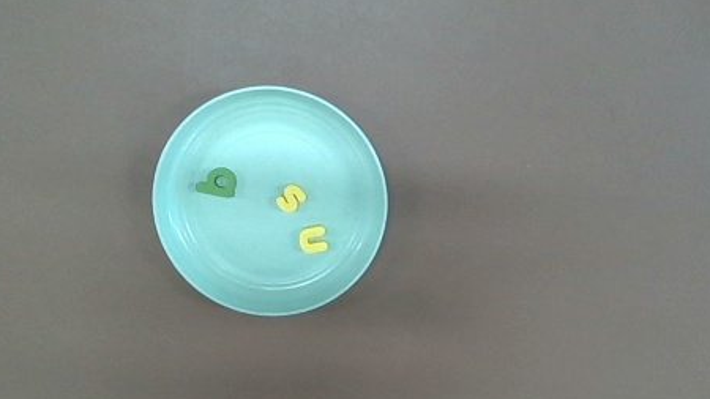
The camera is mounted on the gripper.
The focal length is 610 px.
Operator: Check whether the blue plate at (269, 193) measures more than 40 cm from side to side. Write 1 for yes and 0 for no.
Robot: 0
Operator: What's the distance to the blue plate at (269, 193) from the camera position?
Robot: Its depth is about 53.8 cm.
